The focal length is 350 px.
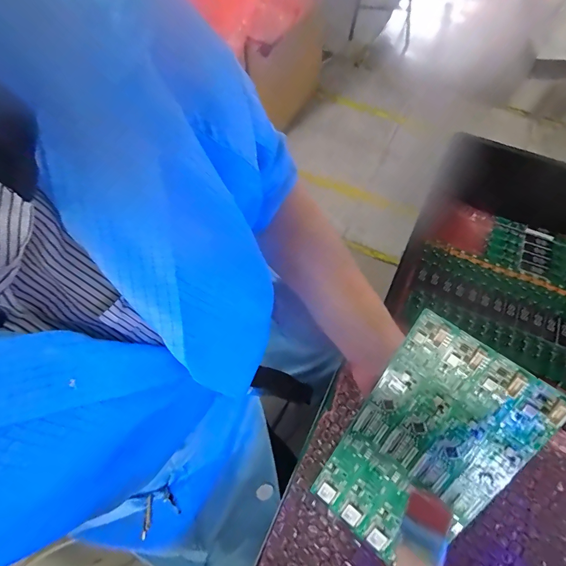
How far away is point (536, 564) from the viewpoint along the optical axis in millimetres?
306

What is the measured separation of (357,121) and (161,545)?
1.874 metres

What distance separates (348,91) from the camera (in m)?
1.902

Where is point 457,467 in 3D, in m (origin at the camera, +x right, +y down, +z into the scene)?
(0.124, 0.129, 0.240)

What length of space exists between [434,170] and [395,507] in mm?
1577

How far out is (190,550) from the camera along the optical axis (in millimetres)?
429

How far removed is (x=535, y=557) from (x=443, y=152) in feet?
5.157

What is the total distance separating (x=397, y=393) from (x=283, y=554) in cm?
20.2

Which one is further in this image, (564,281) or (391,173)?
(391,173)

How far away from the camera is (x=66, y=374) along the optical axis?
19.0 centimetres

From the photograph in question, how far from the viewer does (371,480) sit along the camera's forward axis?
0.282 m

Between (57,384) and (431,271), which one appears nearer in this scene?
(57,384)

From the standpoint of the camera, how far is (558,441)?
0.347 meters

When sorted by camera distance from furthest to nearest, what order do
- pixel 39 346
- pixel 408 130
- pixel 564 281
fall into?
pixel 408 130, pixel 564 281, pixel 39 346

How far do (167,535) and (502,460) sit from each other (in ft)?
1.242

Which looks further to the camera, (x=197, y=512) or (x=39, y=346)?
(x=197, y=512)

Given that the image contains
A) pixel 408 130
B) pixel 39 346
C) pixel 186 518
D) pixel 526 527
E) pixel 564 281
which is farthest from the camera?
pixel 408 130

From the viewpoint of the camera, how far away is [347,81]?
1.935 metres

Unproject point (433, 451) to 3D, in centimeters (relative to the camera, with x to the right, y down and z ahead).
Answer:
(11.0, 12.1, 24.8)

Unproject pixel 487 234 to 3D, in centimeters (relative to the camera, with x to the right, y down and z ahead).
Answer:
(48.2, -11.6, 77.0)

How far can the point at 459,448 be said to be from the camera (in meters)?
0.236

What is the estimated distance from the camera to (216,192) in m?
0.221

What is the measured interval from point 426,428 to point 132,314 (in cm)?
20.8
